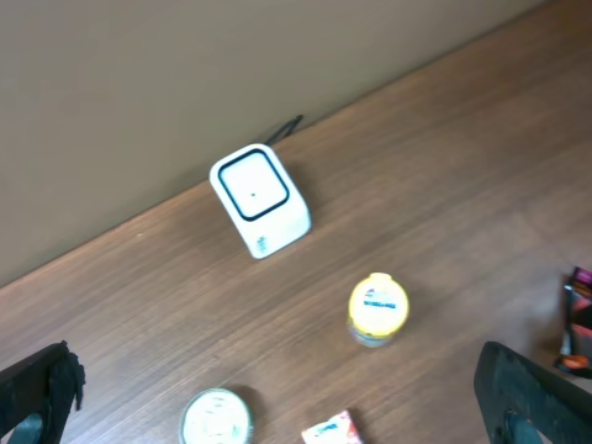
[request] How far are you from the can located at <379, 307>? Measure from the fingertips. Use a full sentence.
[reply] From the end effector fingertips to the can located at <379, 307> it is 32.5 cm.
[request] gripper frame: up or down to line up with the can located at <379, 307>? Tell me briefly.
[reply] The gripper should go down.
